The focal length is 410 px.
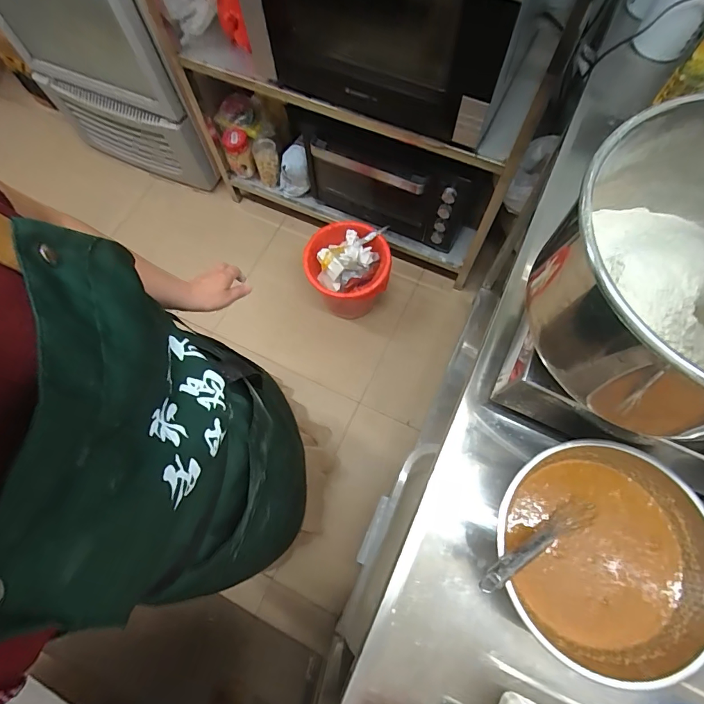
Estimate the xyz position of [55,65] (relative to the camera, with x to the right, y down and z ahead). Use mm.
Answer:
(-990, -958, 1365)

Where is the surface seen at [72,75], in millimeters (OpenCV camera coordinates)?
(-946, -936, 1381)

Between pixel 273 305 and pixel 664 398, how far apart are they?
4.607 ft

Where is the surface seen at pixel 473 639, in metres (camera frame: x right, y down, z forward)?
(0.145, 0.343, 0.487)

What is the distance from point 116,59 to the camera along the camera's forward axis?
122.4cm

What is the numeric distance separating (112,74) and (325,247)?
861mm

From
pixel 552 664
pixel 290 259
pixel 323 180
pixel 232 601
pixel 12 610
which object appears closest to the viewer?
pixel 12 610

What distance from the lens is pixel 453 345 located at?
1359 millimetres

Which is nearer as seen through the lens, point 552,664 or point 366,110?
point 552,664

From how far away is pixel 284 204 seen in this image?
1585 mm

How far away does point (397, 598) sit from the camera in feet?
1.70

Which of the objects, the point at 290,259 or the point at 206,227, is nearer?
the point at 290,259

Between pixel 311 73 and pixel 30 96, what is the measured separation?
5.146ft

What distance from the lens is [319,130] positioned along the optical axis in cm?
116.6

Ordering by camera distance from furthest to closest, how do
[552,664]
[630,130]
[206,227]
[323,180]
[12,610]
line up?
[206,227] → [323,180] → [552,664] → [630,130] → [12,610]

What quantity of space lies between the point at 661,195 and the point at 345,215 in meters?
1.18

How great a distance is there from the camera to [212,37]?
1.15m

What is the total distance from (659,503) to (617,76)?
0.82 metres

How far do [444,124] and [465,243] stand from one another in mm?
461

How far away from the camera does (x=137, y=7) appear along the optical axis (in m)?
1.04

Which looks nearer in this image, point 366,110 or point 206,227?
point 366,110

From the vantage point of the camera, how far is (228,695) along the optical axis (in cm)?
68.4

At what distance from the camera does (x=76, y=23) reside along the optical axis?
116.4cm
